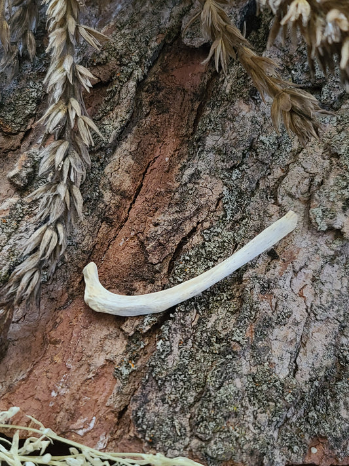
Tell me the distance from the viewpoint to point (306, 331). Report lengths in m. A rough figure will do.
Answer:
0.29 meters.
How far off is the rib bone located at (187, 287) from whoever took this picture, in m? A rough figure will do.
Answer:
0.29 meters.
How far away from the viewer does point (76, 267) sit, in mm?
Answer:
304 millimeters.
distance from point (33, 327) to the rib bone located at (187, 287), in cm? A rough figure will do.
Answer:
8 centimeters.
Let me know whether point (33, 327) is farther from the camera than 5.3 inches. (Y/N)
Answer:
Y.
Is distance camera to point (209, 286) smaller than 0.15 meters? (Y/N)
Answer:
N.
